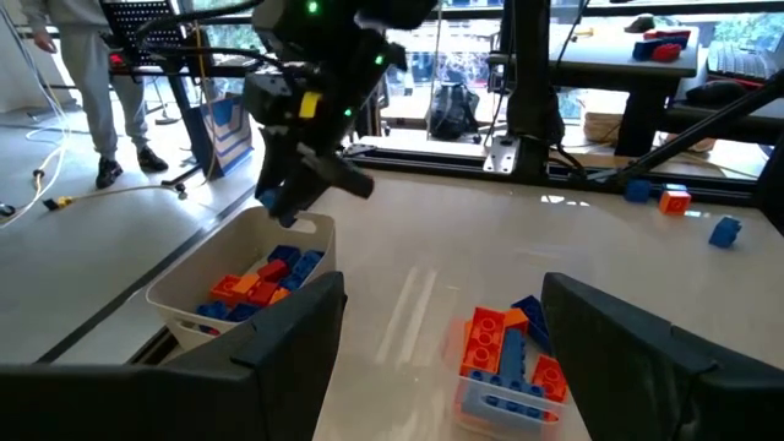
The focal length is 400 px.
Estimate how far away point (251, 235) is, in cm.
54.5
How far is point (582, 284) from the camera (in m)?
0.10
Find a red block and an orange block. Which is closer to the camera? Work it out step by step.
Red block: at (485, 336), depth: about 37.3 cm
Orange block: at (676, 200), depth: about 60.8 cm
Depths: 37.3 < 60.8
Closer: red block
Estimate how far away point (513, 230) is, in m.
0.60
